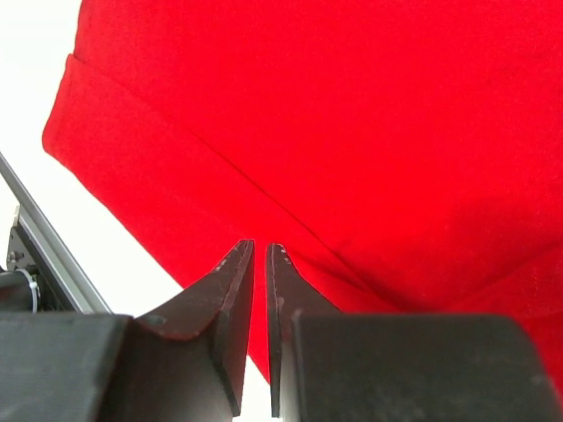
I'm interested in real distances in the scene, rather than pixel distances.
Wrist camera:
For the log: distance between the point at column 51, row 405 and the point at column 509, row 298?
17.1cm
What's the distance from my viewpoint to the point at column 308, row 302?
9.1cm
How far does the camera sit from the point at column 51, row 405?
3.0cm
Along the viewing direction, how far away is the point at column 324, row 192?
21.1cm
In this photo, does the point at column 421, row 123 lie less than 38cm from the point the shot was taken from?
yes
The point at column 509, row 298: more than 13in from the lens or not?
no
